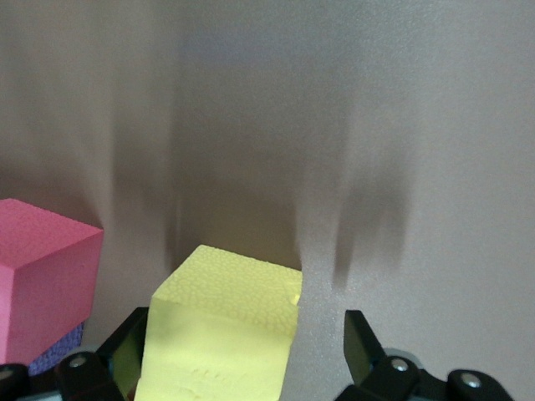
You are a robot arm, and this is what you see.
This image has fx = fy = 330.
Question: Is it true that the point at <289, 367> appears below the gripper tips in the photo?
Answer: yes

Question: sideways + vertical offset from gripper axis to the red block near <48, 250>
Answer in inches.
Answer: left by 3.7, up by 1.6

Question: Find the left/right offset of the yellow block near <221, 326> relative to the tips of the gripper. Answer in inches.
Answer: left by 0.3

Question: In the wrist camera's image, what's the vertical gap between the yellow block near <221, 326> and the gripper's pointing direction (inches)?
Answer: up by 0.8

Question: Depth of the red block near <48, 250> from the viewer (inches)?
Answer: 6.0

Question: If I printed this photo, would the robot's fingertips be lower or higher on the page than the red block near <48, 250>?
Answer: lower

